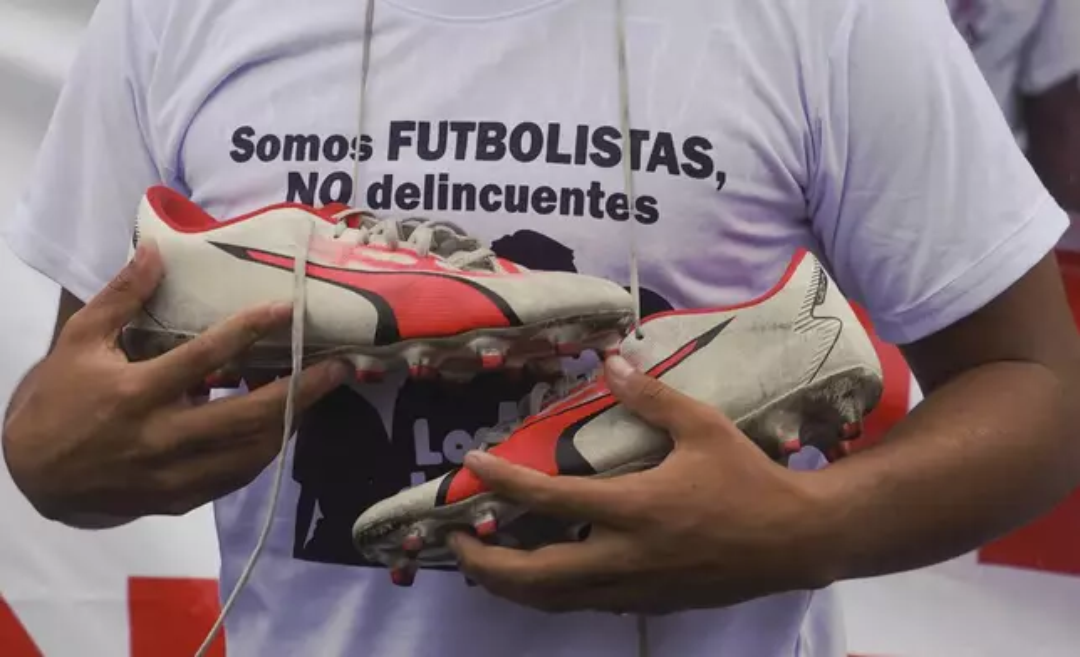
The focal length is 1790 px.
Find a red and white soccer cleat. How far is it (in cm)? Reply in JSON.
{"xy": [695, 354], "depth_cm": 87.7}
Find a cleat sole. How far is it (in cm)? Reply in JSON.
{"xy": [503, 513], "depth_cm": 83.3}
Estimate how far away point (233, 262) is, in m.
0.881
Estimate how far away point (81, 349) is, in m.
0.903
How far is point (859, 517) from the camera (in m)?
0.871
